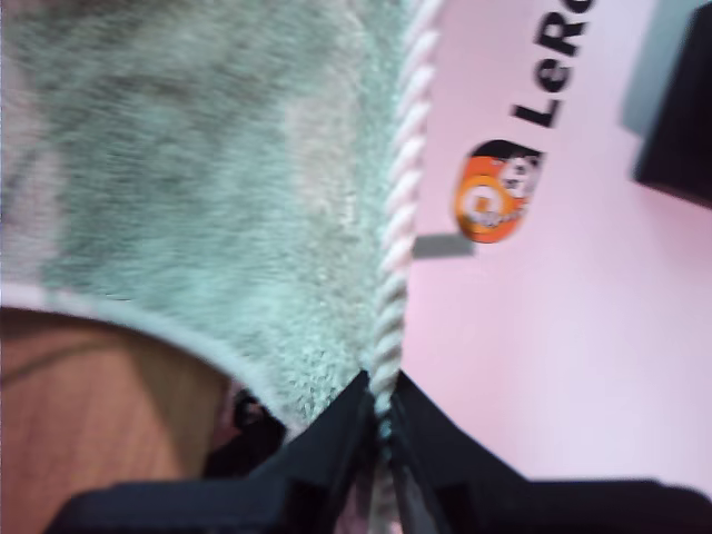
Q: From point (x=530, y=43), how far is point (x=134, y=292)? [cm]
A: Just about 20.6 centimeters.
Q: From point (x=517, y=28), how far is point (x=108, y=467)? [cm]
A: Just about 27.6 centimeters.
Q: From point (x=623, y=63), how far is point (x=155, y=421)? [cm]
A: Just about 27.4 centimeters.
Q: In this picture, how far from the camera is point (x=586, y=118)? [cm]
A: Roughly 23.6 centimeters from the viewpoint.
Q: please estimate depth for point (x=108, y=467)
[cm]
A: It's 23.8 centimeters away.
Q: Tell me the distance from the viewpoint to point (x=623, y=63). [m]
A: It's about 0.234 meters away.
